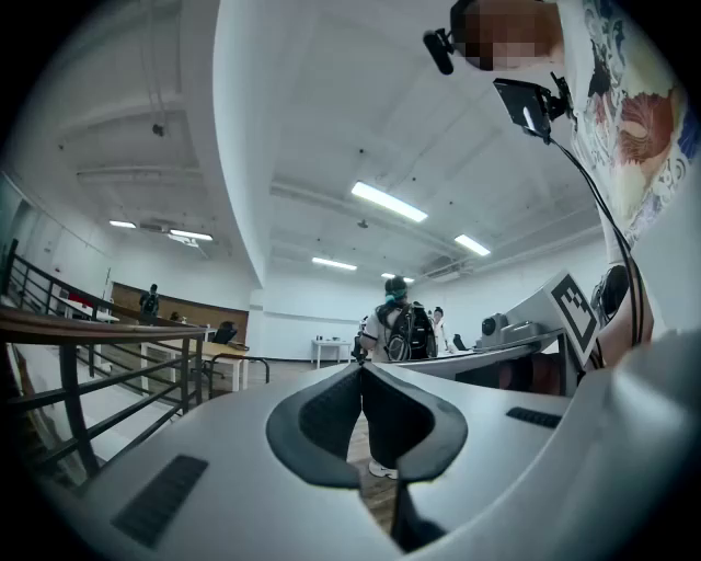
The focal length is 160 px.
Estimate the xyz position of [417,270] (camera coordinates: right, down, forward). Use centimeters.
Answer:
(219.9, -39.1, 589.3)

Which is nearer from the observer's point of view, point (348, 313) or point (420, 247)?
point (420, 247)

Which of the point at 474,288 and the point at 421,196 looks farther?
the point at 474,288

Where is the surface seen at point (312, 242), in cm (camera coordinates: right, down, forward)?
(-125.6, -106.0, 446.5)

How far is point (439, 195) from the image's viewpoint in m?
2.912

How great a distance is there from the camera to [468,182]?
8.230ft

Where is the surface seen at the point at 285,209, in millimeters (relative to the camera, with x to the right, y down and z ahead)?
(-1579, -1546, 3286)

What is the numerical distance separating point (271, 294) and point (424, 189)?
16.083 ft

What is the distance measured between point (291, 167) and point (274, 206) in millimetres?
1068

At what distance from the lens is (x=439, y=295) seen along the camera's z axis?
558.4 cm

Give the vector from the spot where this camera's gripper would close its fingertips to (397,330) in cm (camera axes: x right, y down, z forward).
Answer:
(23.0, 25.0, 86.6)

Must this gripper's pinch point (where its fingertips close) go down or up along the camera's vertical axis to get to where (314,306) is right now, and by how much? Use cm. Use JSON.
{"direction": "down", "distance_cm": 78.5}

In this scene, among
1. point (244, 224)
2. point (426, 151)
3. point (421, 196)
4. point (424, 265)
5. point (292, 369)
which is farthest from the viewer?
point (424, 265)

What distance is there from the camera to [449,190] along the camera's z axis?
9.026ft

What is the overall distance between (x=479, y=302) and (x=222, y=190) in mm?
5860

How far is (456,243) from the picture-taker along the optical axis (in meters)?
4.365

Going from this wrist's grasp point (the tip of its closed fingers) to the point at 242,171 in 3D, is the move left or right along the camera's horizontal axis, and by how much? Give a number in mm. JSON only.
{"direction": "left", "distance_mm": 1140}

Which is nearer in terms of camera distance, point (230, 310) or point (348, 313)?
point (230, 310)

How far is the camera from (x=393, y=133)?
1.883 metres

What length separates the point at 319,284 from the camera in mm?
5510

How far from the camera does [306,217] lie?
11.618 ft

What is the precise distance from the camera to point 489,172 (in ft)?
7.200

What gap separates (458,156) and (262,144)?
2828mm

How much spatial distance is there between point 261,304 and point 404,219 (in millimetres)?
4500

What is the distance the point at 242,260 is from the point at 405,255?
170.94 inches

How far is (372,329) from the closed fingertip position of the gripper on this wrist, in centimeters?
103.4

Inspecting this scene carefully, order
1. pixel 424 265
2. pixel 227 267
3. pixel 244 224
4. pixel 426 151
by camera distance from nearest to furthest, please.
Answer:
pixel 244 224
pixel 426 151
pixel 227 267
pixel 424 265
